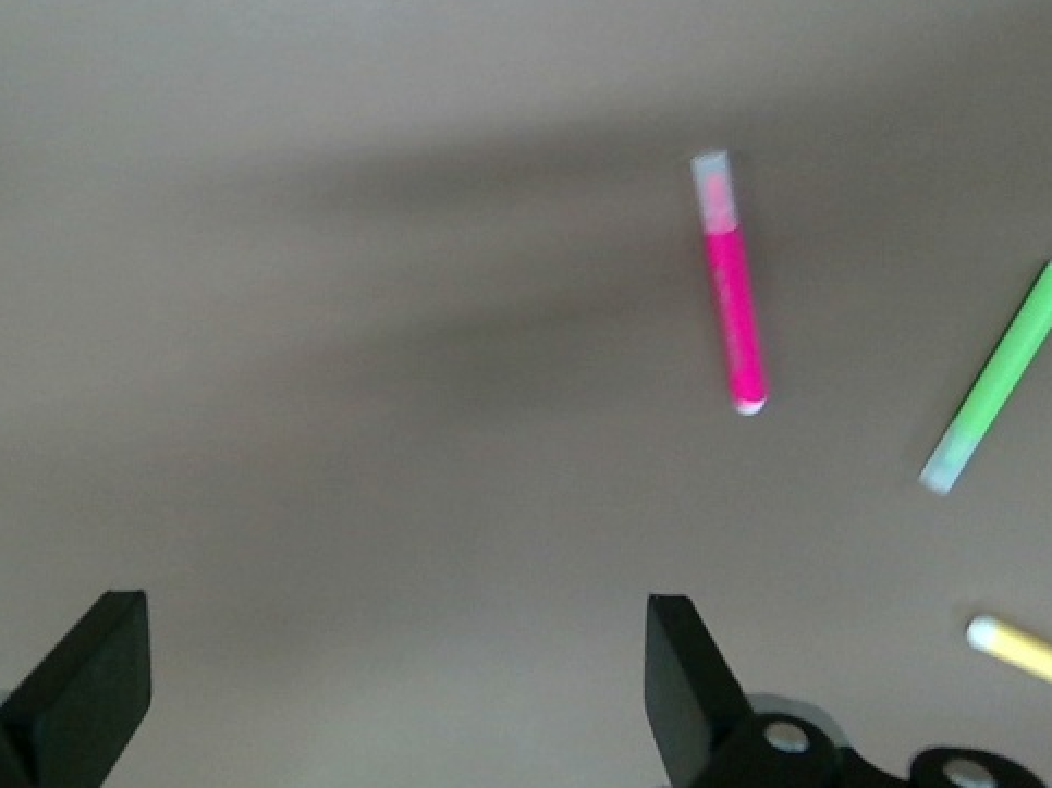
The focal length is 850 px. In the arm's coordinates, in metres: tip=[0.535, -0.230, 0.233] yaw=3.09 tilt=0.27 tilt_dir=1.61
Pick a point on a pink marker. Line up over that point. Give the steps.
Pink marker: pixel (711, 166)
Going straight down, the gripper lands at: (415, 241)
Offset right in the image ≈ 0.137 m
Offset up in the image ≈ 0.032 m
Image right, in the arm's axes = (cos(yaw), sin(yaw)) = (cos(3.09), sin(3.09)) = (-0.999, 0.052)
Image up, in the arm's axes = (-sin(yaw), cos(yaw)) = (-0.052, -0.999)
Move = offset right · image right + offset up · image up = 0.137 · (-0.999, 0.052) + 0.032 · (-0.052, -0.999) = (-0.139, -0.025) m
Target = tip + move = (0.535, -0.230) + (-0.139, -0.025) = (0.396, -0.255) m
Distance to move = √((-0.139)² + (-0.025)²) = 0.141 m
Lined up before the move (within 0.02 m)? 0.141 ≥ 0.02, so no
